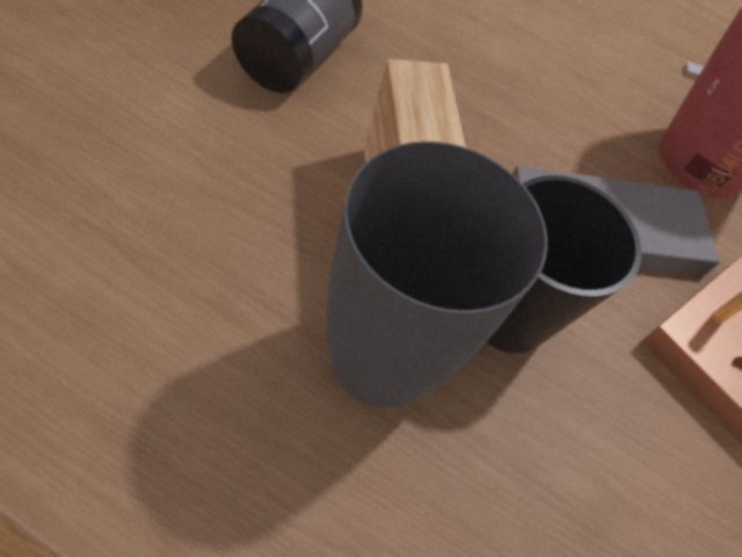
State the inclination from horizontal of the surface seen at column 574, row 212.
83°
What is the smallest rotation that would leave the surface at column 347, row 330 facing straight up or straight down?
87°
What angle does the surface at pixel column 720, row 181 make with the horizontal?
83°
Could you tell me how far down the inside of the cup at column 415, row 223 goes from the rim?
12.8 centimeters
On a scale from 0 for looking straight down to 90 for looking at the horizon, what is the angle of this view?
33°
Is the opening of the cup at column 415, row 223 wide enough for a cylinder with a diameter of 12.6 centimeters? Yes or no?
no
